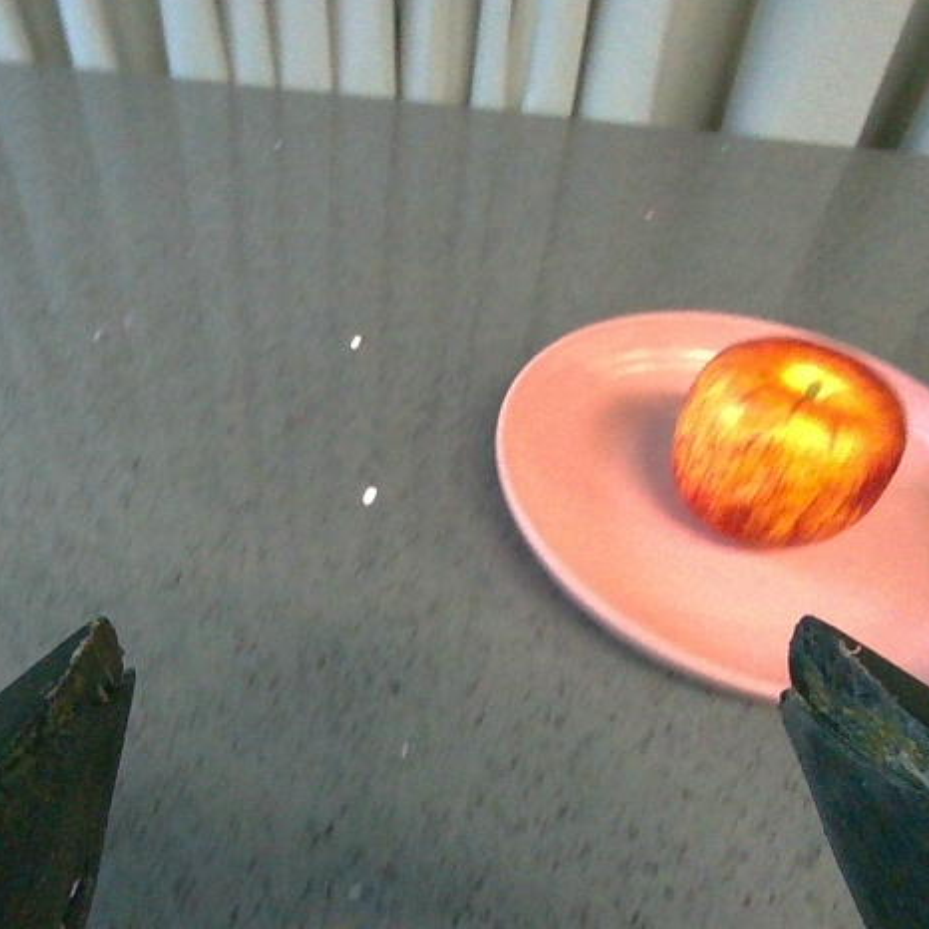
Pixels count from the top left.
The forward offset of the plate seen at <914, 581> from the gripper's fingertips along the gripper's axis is 14.3 centimetres.
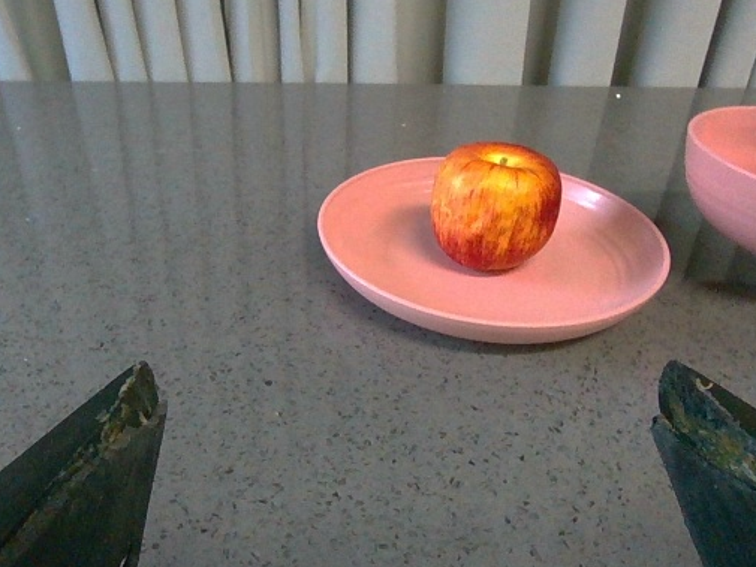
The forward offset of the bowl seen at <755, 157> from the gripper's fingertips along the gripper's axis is 28.3 centimetres.
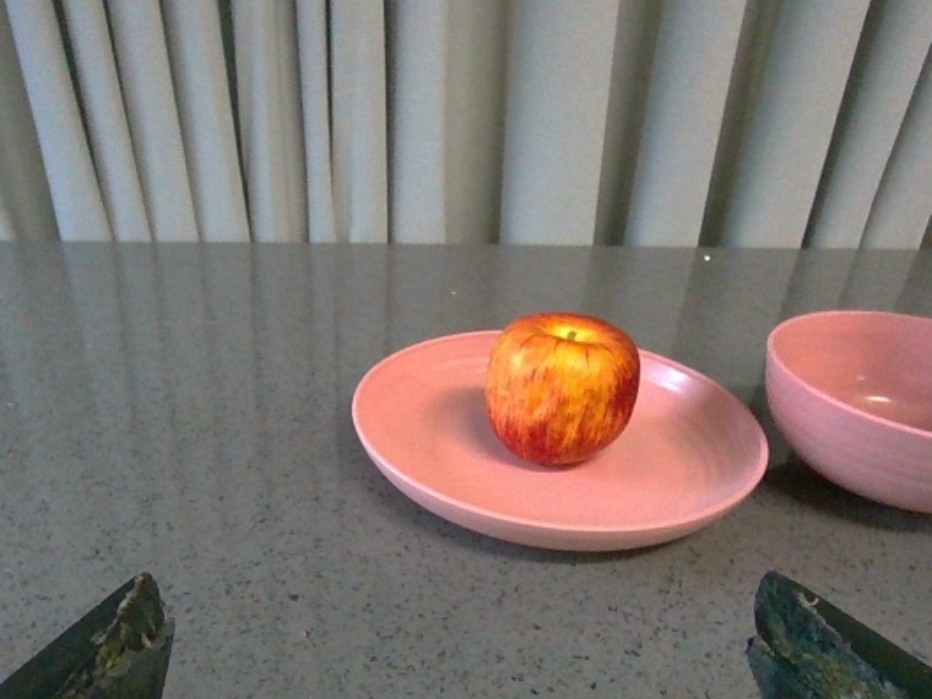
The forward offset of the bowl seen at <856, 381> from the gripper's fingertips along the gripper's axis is 26.8 centimetres.
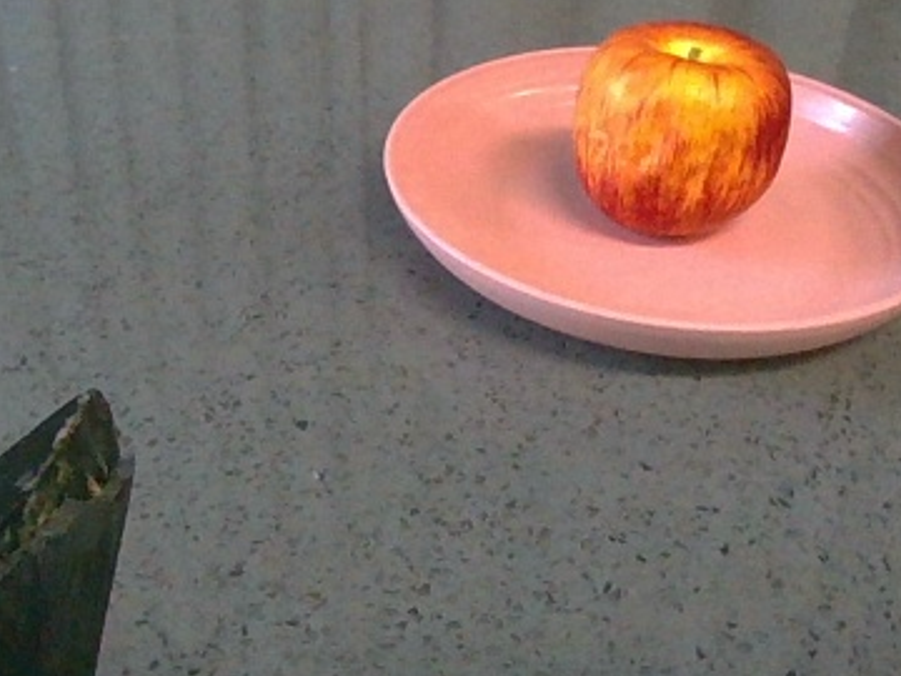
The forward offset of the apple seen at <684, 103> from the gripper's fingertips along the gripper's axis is 19.6 centimetres.
